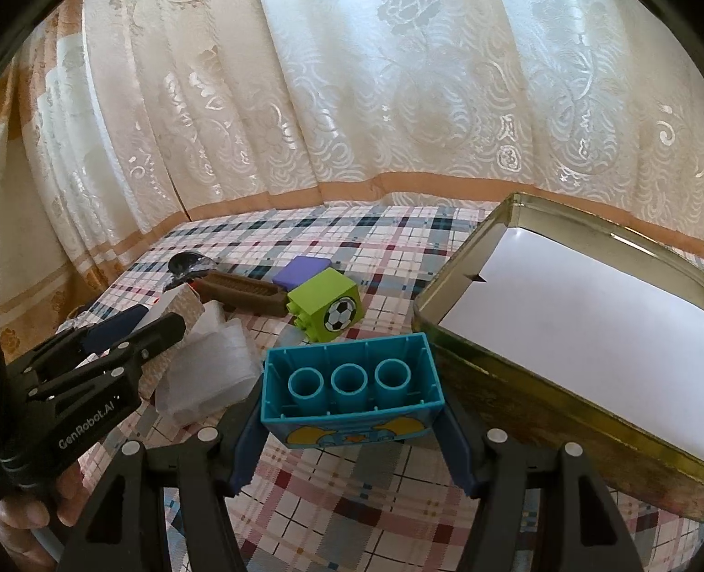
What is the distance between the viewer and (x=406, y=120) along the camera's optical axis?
294 mm

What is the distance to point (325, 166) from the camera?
13.52 inches

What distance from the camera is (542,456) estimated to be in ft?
0.194

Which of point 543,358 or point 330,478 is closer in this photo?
point 330,478

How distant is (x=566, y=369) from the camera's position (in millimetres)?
128

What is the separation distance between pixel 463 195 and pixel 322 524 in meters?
0.352

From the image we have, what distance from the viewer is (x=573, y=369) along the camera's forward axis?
0.126 m

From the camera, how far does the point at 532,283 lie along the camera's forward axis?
0.188 m

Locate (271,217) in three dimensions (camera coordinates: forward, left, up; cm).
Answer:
(40.3, 12.0, 10.4)

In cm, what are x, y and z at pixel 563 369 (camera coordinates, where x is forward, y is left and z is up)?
(12.9, -12.8, -4.7)

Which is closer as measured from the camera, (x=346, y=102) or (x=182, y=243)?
(x=346, y=102)

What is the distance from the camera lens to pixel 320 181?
0.367m

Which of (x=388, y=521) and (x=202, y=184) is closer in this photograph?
(x=388, y=521)

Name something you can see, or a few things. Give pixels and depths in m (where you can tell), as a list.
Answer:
- teal brick [351,383]
- clear plastic box [209,361]
- open gold tin [521,383]: 0.092 m

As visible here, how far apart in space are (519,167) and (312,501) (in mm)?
359

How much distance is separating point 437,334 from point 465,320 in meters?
0.067

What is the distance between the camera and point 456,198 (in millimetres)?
326

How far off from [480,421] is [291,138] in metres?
0.373
